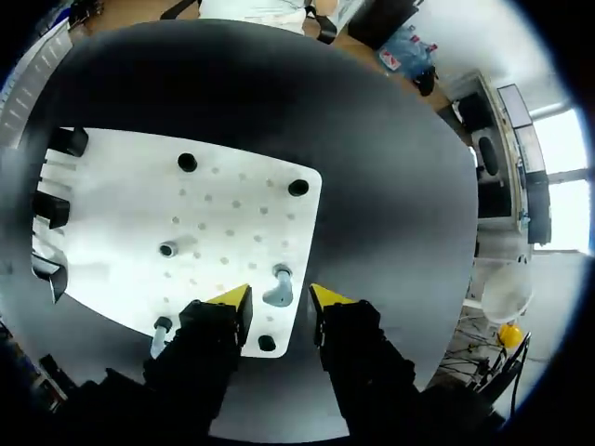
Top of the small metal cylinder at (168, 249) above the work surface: 17 millimeters.
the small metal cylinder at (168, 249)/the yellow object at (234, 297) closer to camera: The yellow object.
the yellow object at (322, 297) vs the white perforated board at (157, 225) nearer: The yellow object.
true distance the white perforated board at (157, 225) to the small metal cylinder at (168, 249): 21 millimeters.
